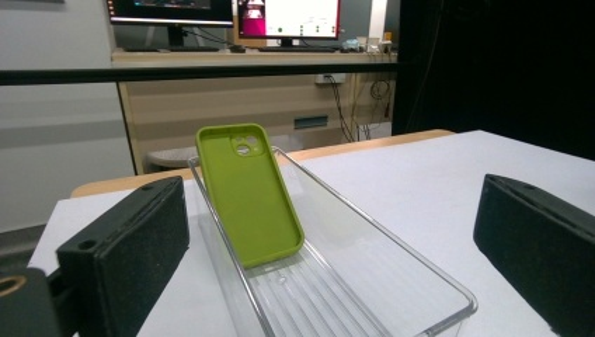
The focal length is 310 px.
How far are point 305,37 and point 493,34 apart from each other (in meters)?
0.984

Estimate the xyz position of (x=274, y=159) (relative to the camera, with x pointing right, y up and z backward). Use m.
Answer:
(-0.026, 0.009, -0.324)

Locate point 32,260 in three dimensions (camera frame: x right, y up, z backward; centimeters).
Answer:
(-24.1, -8.4, -27.4)

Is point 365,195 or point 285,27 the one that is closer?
point 365,195

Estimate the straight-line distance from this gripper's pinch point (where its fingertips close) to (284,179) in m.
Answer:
0.222

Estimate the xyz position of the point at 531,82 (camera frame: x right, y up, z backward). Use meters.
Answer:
(0.917, 0.338, -1.190)

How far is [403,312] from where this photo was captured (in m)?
0.195

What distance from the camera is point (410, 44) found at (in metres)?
1.428

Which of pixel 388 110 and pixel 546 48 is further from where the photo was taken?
pixel 388 110

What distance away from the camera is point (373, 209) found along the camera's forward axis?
366mm

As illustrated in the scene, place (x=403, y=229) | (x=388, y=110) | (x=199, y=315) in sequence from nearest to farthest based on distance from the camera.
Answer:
(x=199, y=315), (x=403, y=229), (x=388, y=110)

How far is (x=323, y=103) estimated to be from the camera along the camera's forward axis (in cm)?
170.0

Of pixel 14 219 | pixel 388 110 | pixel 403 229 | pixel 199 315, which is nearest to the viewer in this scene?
pixel 199 315

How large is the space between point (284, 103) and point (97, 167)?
35.72 inches

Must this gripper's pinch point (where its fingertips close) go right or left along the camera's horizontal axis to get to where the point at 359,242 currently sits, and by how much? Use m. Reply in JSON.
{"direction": "right", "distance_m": 0.037}

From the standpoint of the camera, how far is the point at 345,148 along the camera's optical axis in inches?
25.33

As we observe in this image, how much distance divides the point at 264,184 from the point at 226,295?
0.116 meters

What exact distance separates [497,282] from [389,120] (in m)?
1.784

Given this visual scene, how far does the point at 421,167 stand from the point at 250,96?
115.9 cm

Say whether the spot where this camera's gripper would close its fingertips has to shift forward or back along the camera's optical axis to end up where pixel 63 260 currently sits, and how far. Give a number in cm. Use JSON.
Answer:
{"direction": "back", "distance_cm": 5.8}

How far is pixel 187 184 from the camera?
1.400ft

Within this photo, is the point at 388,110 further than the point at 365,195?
Yes

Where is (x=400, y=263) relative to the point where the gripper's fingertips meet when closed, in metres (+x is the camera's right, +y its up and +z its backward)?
(0.054, -0.052, -0.075)

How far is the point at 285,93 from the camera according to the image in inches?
62.15

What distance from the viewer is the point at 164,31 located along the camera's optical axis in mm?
1784

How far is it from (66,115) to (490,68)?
1.787m

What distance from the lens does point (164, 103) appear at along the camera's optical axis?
1349mm
